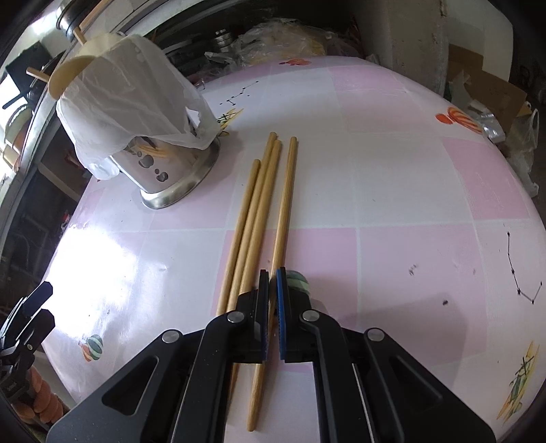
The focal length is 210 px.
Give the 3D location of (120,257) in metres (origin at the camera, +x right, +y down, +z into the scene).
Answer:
(-0.170, 0.037, 0.192)

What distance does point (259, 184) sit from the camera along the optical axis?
0.17 meters

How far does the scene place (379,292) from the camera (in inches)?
4.32

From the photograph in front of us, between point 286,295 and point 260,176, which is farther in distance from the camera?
point 260,176

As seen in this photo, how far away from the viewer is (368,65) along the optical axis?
24.7 centimetres

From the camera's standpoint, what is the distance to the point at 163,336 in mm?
65

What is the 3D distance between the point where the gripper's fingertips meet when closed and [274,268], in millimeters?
10

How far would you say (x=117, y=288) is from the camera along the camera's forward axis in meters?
0.17

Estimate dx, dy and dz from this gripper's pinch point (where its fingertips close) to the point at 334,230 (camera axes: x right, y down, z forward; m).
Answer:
(0.042, -0.033, 0.009)

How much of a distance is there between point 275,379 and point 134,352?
0.425 feet

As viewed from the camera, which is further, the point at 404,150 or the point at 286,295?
the point at 404,150

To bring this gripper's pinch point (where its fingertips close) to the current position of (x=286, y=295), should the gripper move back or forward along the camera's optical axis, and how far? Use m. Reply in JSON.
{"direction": "back", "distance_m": 0.036}

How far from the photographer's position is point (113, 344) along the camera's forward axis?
0.14 meters

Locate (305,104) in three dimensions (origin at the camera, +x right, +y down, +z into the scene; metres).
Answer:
(0.042, -0.144, 0.220)

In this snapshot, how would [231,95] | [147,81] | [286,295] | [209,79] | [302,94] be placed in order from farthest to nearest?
[209,79] → [231,95] → [302,94] → [147,81] → [286,295]

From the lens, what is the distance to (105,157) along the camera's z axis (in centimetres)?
13.8

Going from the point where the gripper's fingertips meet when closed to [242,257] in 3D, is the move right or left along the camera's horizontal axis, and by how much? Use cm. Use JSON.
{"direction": "left", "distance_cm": 2.1}

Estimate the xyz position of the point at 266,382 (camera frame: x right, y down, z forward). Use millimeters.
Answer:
(-3, 96, 102)

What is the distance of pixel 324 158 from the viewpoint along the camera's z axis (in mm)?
170

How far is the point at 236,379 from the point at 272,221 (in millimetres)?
115

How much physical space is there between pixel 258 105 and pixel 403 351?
29.0 centimetres

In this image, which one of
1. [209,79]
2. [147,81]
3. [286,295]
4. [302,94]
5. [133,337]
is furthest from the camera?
[209,79]

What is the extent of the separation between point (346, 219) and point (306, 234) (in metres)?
0.03

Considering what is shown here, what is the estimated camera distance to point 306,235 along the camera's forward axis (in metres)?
0.14

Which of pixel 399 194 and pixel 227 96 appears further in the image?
pixel 227 96

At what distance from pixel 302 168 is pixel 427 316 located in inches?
5.78

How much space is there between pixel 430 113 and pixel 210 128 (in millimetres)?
250
